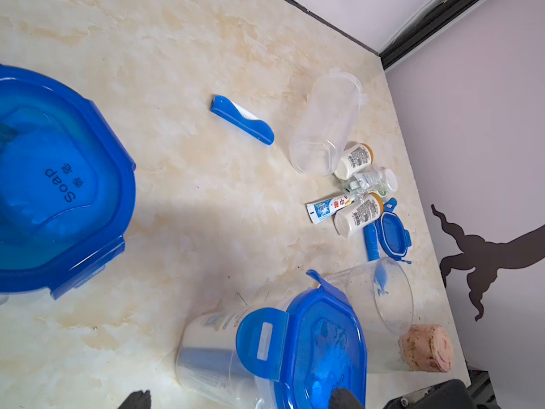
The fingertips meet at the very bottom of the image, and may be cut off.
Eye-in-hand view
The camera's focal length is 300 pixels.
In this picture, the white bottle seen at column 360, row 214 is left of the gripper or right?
Right
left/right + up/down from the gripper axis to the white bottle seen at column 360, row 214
7.6in right, then 3.7in down
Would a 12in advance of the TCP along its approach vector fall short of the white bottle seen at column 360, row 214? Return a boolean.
True
